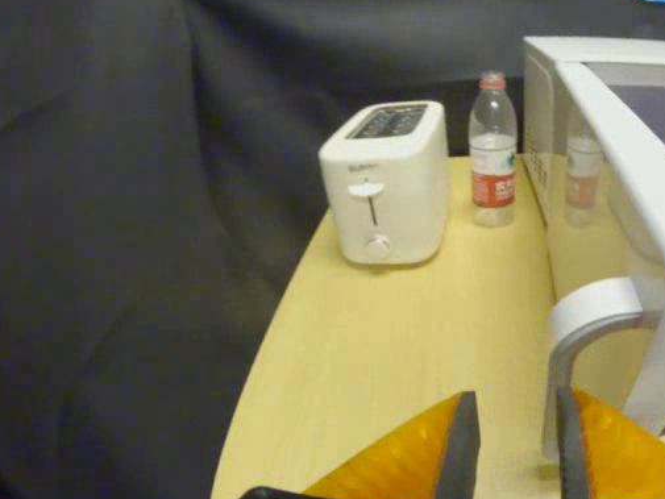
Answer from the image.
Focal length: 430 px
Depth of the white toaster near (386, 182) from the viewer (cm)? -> roughly 45.7 cm
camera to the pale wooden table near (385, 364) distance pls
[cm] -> roughly 40.5 cm
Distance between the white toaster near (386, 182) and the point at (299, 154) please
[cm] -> roughly 42.6 cm
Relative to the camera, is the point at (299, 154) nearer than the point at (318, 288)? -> no
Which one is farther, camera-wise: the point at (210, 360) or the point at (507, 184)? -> the point at (210, 360)
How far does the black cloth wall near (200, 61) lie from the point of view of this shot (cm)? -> roughly 73.9 cm
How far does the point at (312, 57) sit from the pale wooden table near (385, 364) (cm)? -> roughly 61.6 cm
